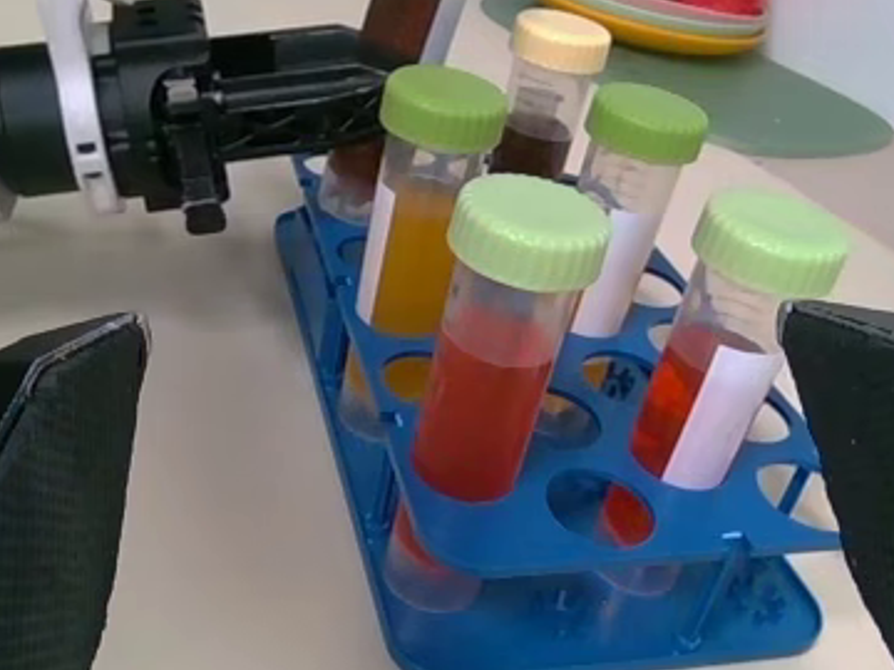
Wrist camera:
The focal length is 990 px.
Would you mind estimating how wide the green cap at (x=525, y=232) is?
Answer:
About 3.1 cm, judging by the image.
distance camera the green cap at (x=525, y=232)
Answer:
The depth is 19.5 cm.
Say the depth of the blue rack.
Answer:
25.5 cm from the camera.
